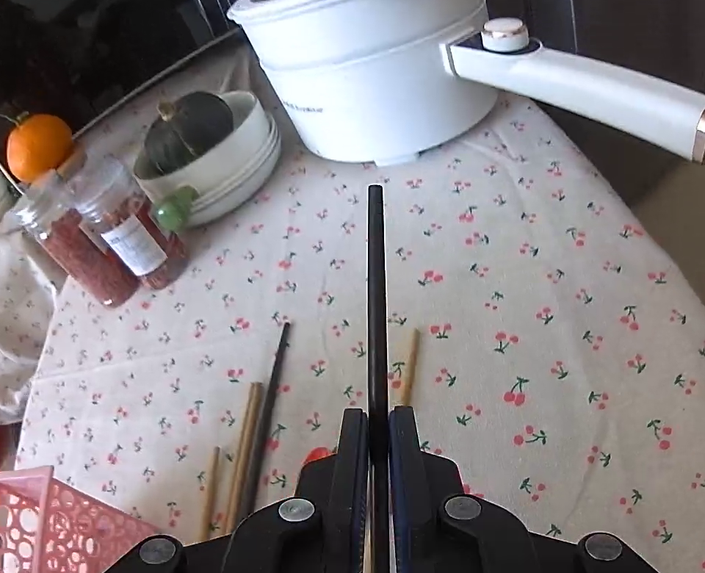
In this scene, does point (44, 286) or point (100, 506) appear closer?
point (100, 506)

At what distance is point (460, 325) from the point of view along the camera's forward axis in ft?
0.920

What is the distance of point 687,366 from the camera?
0.202 meters

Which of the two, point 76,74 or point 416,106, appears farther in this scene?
point 76,74

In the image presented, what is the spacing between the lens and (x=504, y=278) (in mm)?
291

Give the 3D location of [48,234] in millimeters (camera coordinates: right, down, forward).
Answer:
(-278, -50, 345)

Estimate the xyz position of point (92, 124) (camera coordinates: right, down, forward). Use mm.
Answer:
(-349, -217, 505)

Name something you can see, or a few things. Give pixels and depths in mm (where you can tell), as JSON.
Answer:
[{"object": "white electric pot", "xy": [371, 62], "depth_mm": 320}, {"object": "black chopstick", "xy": [376, 289]}]

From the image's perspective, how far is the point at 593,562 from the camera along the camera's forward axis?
57mm

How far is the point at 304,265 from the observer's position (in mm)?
364

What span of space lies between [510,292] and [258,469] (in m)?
0.197

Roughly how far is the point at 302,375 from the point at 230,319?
91mm

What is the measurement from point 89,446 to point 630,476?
0.392 meters

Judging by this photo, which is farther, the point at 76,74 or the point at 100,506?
the point at 76,74

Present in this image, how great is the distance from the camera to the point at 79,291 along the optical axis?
1.547 ft

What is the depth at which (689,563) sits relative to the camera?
0.139m

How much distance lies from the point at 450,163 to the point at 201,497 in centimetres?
33.2

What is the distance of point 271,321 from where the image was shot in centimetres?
33.7
